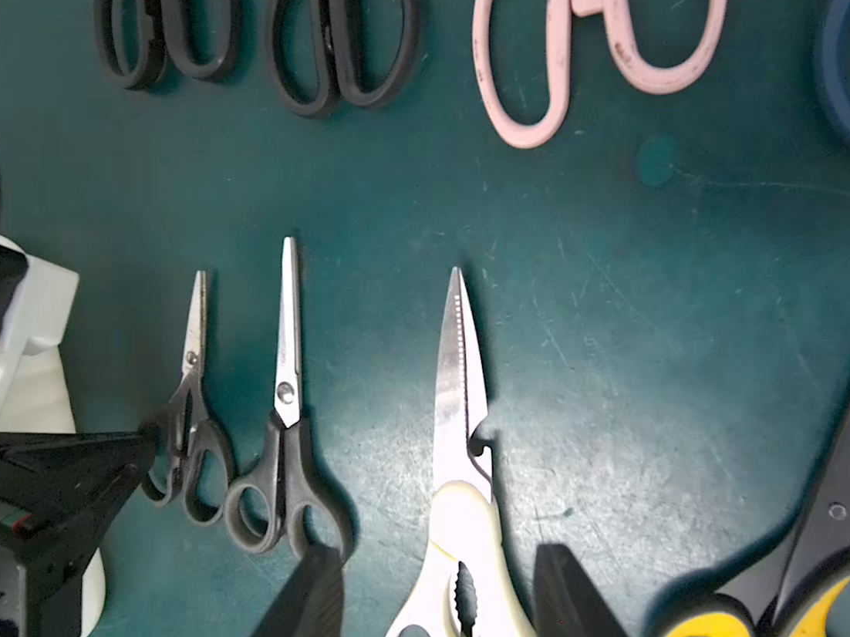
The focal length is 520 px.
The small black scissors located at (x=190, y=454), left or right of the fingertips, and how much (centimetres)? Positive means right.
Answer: -11.3
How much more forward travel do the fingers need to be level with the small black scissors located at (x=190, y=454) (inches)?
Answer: 5.2
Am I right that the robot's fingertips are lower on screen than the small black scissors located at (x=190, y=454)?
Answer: yes
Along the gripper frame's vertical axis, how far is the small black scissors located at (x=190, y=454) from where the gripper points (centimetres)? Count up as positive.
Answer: -9.1
